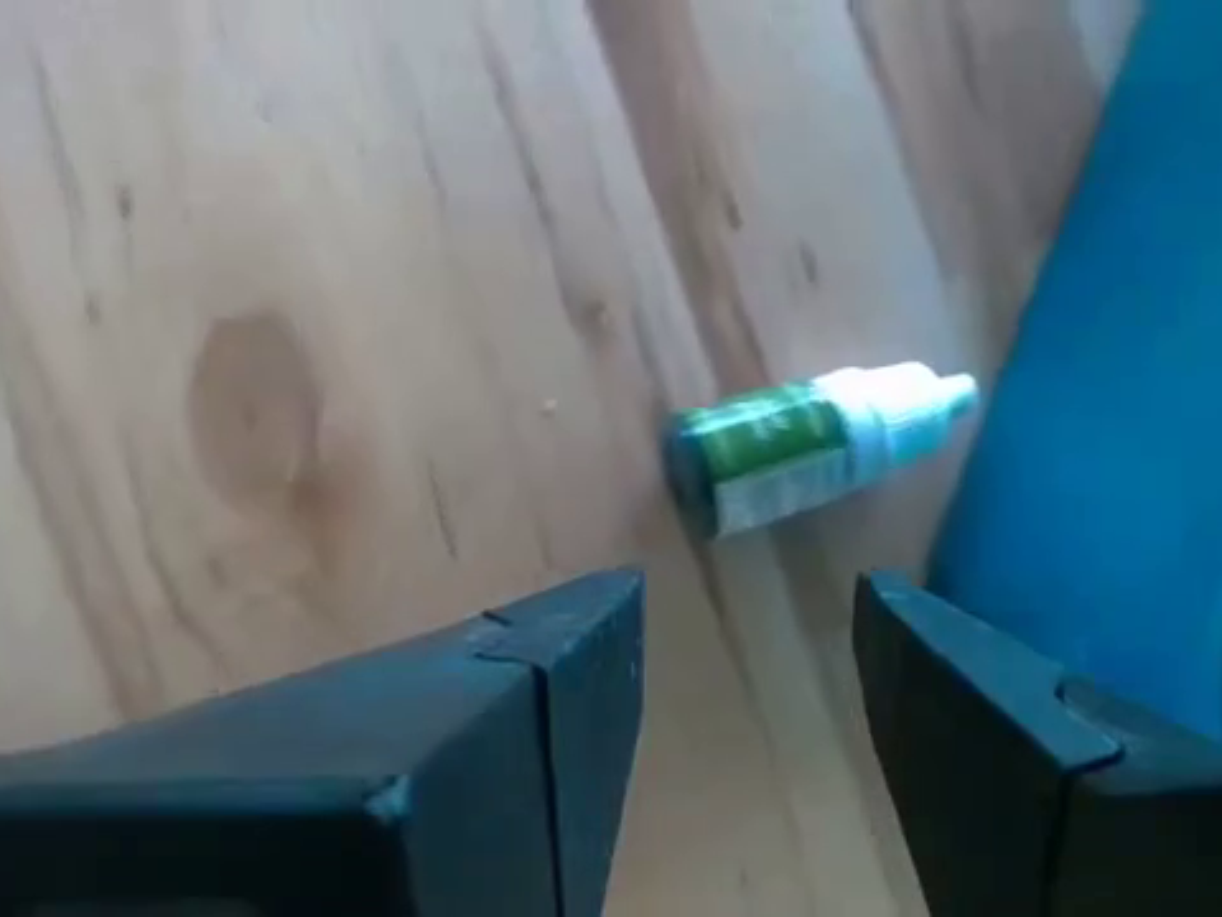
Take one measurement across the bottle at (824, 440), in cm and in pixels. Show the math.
Actual span ≈ 1.7 cm
Opposite edges: (807, 381), (841, 496)
Span in pixels = √((841 − 807)² + (496 − 381)²) = 120 px
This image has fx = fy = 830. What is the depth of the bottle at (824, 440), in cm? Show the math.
Depth = focal length × actual span / span in pixels = 830 × 1.7 / 120 = 11.8 cm
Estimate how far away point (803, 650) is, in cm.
13.2
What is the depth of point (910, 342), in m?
0.140
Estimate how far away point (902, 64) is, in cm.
14.3
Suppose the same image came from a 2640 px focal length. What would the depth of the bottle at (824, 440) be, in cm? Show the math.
Depth = focal length × actual span / span in pixels = 2640 × 1.7 / 120 = 37.4 cm
